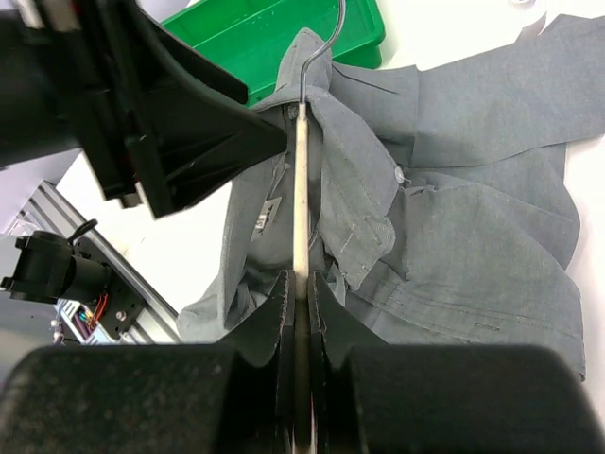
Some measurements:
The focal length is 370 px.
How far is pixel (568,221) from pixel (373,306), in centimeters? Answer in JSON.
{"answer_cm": 19.7}

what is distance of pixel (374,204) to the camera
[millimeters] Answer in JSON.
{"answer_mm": 219}

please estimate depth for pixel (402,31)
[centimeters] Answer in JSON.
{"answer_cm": 51.1}

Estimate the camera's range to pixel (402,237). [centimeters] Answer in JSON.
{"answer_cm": 37.7}

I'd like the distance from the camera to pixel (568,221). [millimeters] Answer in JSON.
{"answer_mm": 338}

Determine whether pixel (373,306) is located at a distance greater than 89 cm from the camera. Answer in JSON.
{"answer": false}

